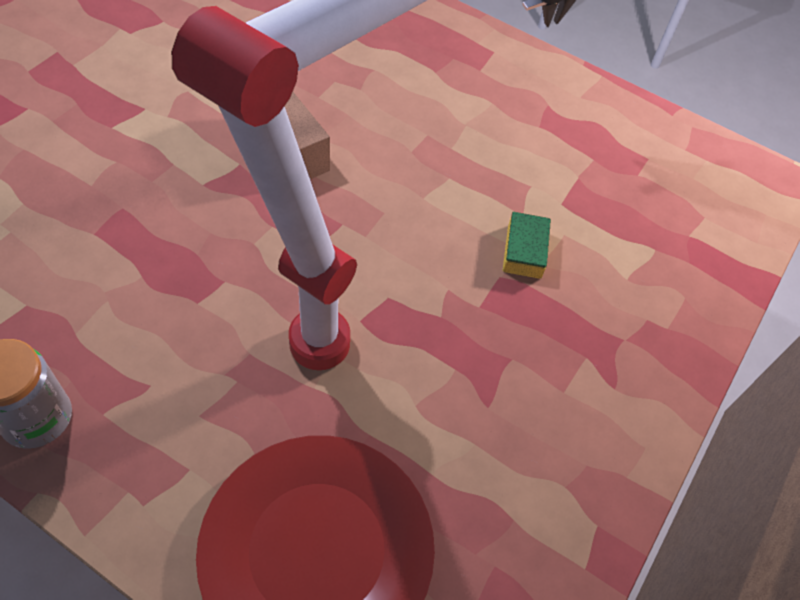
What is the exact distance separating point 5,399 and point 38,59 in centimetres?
69.1

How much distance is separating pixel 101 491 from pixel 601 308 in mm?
682

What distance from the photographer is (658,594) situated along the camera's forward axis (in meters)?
1.43

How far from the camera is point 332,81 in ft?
4.24

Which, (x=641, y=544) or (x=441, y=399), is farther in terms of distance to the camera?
(x=441, y=399)

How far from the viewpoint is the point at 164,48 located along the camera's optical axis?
4.287 ft

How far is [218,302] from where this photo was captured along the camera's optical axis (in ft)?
3.44

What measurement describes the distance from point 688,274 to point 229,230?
0.66 m

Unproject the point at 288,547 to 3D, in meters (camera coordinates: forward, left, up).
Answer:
(0.877, 0.125, -0.277)

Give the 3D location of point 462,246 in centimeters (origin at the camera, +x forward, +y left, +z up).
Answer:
(112.8, -9.0, 7.7)

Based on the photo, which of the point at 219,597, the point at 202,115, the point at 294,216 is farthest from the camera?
the point at 202,115

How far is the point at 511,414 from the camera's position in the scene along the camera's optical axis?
38.98 inches

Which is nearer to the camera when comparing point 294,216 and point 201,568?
point 294,216

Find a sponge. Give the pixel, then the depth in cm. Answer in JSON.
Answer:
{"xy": [527, 245], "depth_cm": 109.6}

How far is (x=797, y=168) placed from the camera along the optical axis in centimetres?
126.3

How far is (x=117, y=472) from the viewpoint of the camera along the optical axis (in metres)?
0.91

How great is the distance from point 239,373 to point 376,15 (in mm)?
524

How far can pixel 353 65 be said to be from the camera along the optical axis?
1.32 metres
